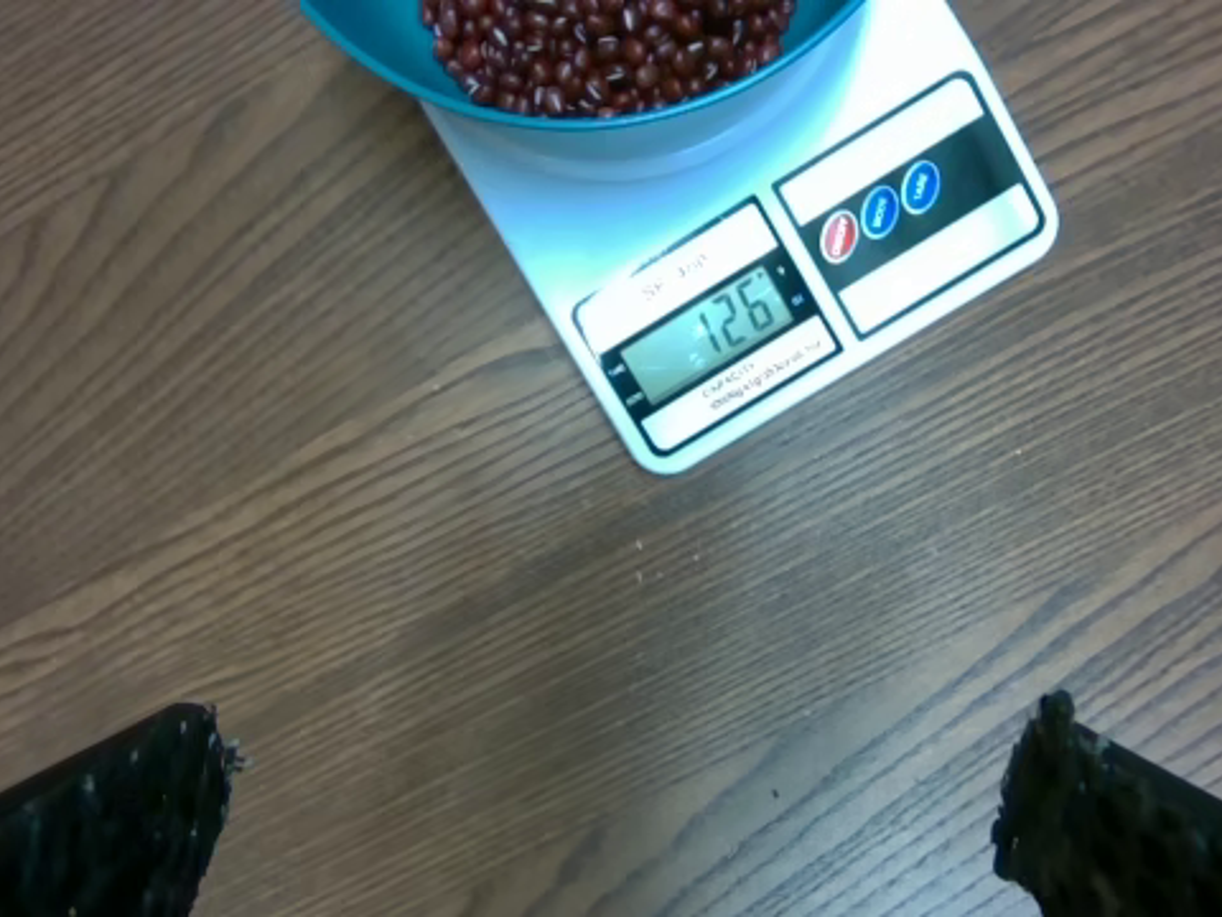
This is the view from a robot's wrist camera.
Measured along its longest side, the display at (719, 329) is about 0.051 metres.
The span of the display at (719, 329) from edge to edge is 0.020 metres.
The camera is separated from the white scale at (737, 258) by 0.256 metres.
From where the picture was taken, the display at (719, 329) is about 0.260 metres away.
